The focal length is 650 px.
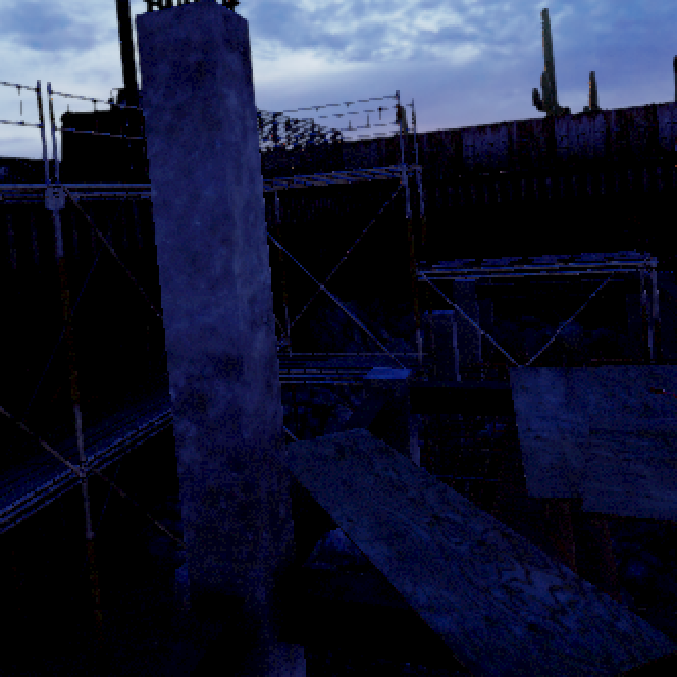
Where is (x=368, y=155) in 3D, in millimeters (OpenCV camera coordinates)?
(1392, -8950, 30881)

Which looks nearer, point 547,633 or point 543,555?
point 547,633

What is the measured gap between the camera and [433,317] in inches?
563

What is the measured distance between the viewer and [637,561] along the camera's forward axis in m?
14.0

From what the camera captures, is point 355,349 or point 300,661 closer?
point 300,661

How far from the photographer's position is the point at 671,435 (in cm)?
706

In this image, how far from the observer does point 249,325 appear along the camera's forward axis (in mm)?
4627

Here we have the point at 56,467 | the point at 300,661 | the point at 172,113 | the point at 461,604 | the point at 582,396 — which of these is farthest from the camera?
the point at 56,467

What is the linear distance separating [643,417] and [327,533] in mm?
6599

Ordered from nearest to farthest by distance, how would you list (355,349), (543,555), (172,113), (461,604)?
1. (172,113)
2. (461,604)
3. (543,555)
4. (355,349)

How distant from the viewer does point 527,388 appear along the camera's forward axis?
9.13 meters

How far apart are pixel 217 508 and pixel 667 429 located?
4.88 metres

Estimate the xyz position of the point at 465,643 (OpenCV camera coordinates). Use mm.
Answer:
(741, 1775, 4318)

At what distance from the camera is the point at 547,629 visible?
4.40 metres

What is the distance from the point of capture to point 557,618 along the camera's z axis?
4492 mm

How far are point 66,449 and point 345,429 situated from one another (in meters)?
4.64

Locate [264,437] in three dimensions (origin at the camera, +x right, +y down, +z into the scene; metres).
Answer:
(-0.55, 0.68, 4.87)

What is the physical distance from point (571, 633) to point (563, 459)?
8.67ft

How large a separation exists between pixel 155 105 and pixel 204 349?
1752 millimetres

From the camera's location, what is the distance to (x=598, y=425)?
747cm

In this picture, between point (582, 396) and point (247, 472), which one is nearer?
point (247, 472)

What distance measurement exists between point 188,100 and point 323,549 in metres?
9.31

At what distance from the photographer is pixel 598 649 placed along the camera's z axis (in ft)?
13.8
